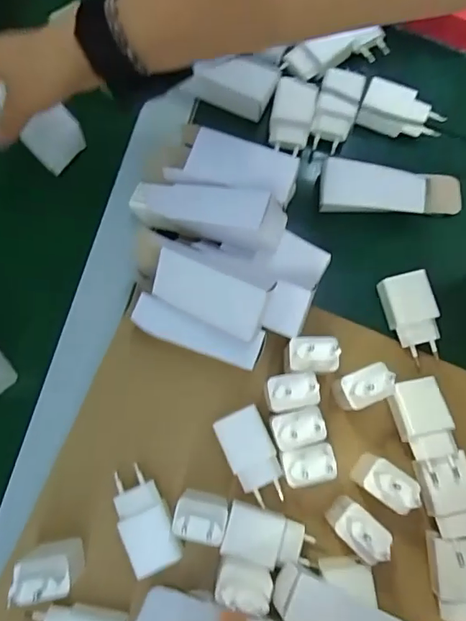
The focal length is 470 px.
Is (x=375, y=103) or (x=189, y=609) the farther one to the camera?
(x=375, y=103)

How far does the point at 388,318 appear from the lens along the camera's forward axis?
0.422 meters

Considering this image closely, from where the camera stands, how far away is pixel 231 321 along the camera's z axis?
36.5 cm

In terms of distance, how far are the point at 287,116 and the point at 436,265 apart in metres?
0.256

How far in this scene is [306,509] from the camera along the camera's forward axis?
40.1cm

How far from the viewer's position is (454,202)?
44.8cm

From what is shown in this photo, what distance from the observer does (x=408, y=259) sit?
1.850 ft

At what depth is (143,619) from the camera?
35.5cm

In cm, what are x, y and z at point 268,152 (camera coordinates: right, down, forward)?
(3.0, -13.3, 39.7)

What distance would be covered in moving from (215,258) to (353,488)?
0.747 ft

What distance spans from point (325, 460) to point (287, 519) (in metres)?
0.071

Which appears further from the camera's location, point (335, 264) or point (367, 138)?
point (335, 264)

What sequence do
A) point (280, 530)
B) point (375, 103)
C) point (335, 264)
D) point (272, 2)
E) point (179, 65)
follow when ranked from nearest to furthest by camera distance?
point (272, 2)
point (179, 65)
point (280, 530)
point (375, 103)
point (335, 264)

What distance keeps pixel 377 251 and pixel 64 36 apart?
400mm

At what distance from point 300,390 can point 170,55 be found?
254mm

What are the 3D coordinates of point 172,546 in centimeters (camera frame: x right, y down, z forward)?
(-4.7, 18.3, 36.7)

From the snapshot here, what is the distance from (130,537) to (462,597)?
26.2cm

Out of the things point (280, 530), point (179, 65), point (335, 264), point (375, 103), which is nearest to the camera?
point (179, 65)

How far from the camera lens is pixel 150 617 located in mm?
355

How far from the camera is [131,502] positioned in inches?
15.00

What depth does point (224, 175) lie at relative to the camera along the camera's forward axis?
0.391 m

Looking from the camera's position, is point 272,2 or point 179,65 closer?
point 272,2

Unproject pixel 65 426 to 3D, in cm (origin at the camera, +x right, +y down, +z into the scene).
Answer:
(-16.6, 11.5, 46.7)
